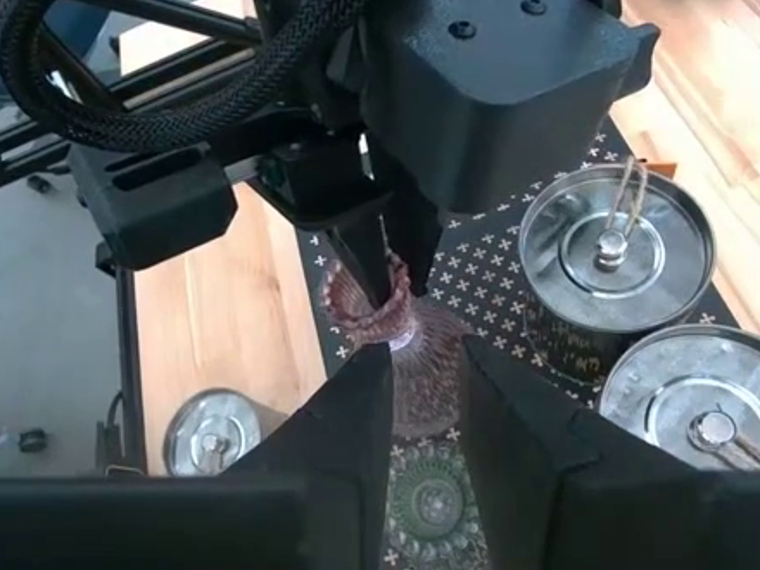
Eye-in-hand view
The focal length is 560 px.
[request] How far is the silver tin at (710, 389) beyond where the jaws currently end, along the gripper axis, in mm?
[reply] Around 76 millimeters.
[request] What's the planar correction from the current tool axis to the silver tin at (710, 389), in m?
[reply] Right: 0.112 meters; down: 0.057 meters.
